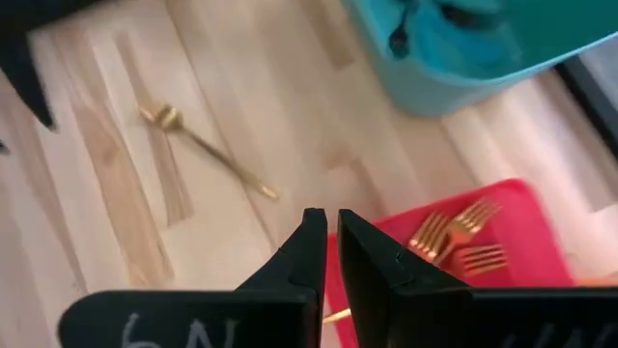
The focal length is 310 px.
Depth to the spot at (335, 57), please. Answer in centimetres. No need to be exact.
35 cm
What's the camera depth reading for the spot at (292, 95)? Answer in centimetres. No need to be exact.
34 cm
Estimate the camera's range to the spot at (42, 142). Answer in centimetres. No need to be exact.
34 cm
